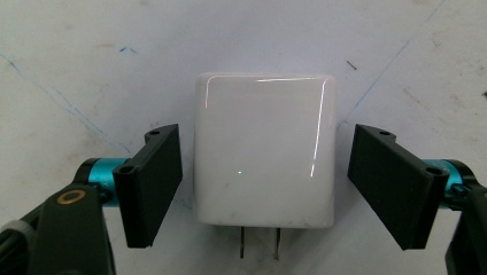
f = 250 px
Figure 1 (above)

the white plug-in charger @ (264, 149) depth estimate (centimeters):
8.0
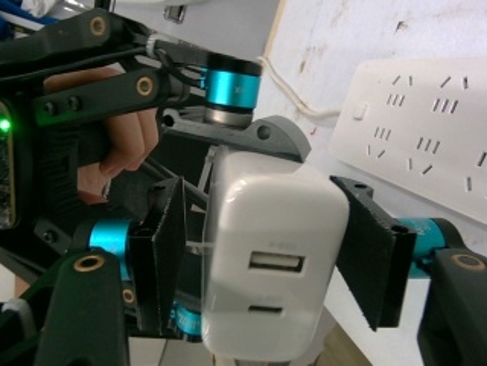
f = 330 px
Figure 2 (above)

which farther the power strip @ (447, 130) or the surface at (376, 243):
power strip @ (447, 130)
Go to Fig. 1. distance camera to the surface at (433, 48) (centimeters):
10.2
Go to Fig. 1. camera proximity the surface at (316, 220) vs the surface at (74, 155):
surface at (316, 220)
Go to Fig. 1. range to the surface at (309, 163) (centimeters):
8.0
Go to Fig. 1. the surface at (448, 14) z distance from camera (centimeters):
10.2
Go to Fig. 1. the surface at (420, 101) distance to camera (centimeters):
10.3
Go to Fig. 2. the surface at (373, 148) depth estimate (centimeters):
25.6
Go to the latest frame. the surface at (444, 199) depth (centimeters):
19.6
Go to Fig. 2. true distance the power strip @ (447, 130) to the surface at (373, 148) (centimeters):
5.8
